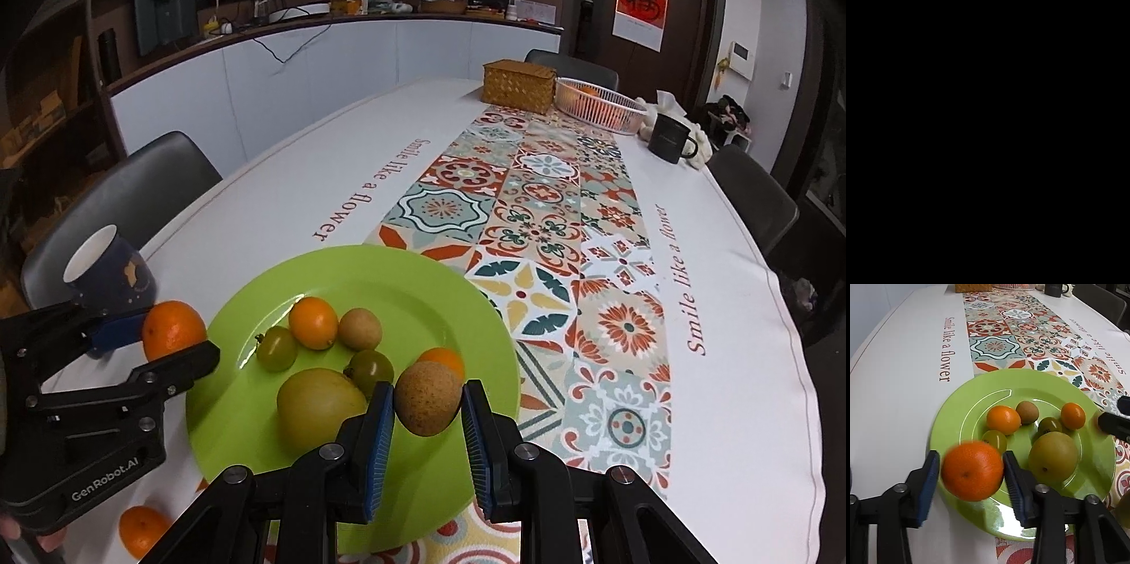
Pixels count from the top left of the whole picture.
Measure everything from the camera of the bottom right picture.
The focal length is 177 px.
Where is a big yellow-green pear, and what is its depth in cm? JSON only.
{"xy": [1053, 457], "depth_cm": 13.6}
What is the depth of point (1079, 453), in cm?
17.7
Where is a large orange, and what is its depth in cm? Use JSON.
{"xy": [972, 470], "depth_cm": 9.4}
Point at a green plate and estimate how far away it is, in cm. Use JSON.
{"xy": [1033, 384], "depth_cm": 23.7}
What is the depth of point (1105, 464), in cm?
15.0
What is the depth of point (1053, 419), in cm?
18.2
